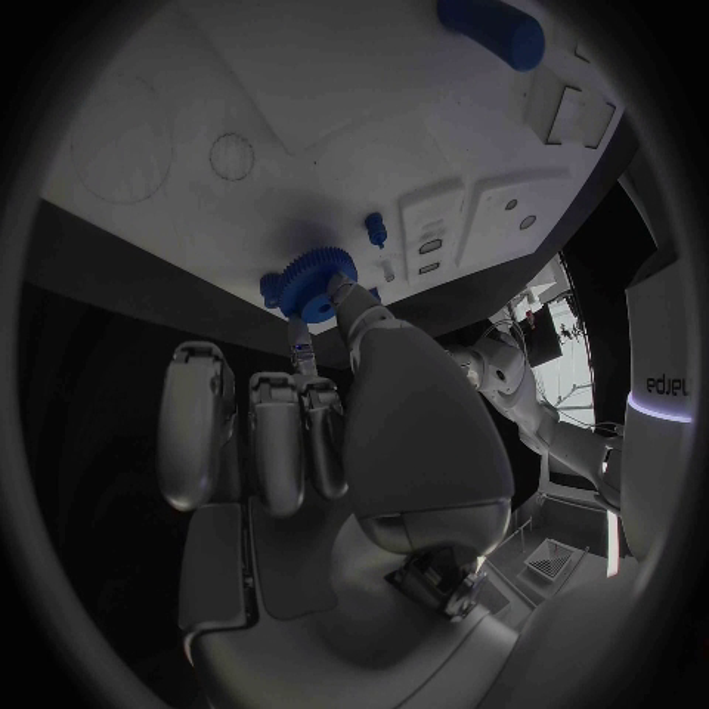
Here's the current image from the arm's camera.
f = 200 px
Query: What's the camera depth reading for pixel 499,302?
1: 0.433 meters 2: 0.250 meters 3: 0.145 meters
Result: 1: 0.433 meters
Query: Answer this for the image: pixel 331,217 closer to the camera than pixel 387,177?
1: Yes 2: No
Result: 2: No
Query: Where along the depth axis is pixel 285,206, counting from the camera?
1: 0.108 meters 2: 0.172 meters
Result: 1: 0.108 meters
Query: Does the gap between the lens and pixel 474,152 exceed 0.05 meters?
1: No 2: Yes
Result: 2: Yes
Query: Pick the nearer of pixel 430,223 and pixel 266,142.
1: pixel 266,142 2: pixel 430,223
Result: 1: pixel 266,142
